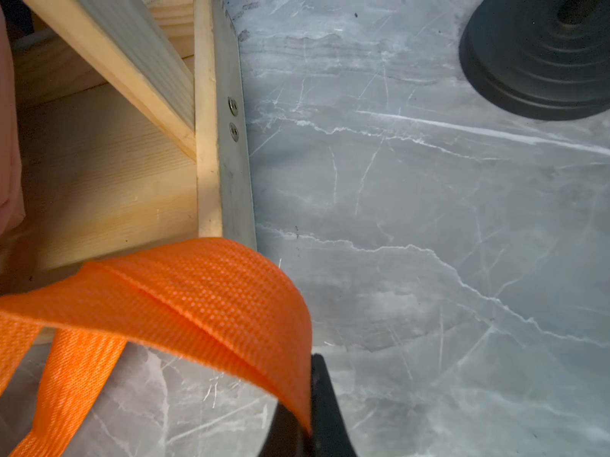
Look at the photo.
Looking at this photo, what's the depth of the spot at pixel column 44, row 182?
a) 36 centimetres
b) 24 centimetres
b
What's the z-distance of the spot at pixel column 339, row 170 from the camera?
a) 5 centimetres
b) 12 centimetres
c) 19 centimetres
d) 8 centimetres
c
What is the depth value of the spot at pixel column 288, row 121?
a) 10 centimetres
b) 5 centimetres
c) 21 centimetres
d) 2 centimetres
c
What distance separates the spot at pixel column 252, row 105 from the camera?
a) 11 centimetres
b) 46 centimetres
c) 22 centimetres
c
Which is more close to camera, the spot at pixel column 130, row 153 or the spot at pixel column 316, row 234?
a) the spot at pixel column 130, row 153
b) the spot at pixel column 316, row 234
b
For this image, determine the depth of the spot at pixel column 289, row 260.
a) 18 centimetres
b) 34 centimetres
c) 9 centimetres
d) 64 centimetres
a
